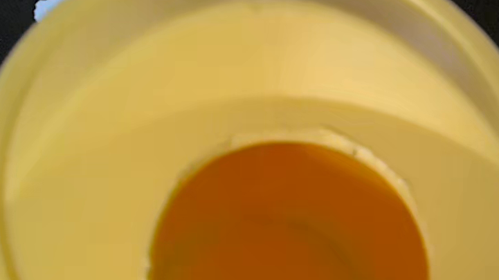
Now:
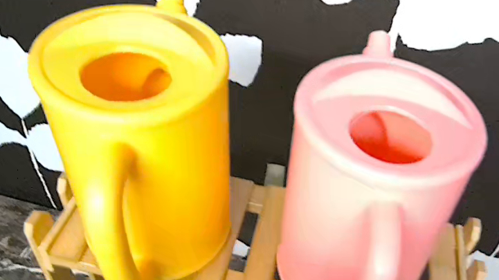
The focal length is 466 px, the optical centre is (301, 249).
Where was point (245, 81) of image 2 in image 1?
hidden
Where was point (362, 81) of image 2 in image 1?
out of view
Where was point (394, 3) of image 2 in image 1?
out of view
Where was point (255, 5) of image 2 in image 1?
out of view
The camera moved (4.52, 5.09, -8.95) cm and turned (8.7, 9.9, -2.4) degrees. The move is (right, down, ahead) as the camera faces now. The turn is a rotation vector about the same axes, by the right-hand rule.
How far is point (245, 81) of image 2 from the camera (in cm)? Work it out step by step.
Match in image 1: hidden, so can't triangulate
Estimated depth ≈ 48.5 cm
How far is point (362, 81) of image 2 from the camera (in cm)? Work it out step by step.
Match in image 1: out of view, so can't triangulate
Estimated depth ≈ 23.6 cm
